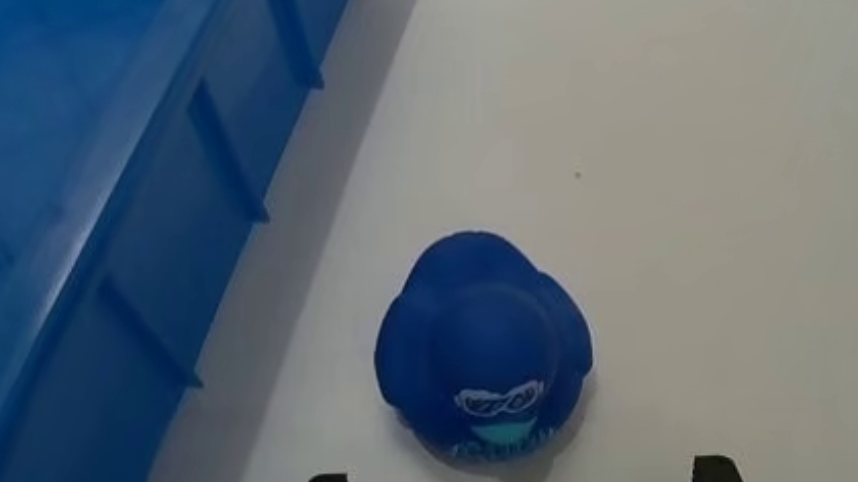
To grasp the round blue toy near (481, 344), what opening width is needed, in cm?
About 4.6 cm across.
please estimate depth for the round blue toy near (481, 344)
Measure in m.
Its depth is about 0.151 m.
